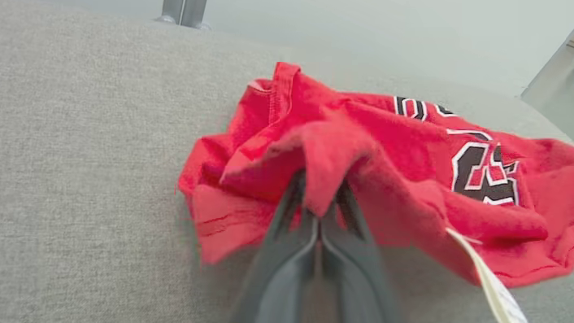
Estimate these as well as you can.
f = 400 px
measured depth of point (401,270) (centimeters): 28
point (460,92) z-depth (centimeters): 61
more remote of point (130,242) and point (401,106): point (401,106)
point (203,103) depth from viewpoint (centimeters): 34
depth to point (388,128) (centimeters): 27
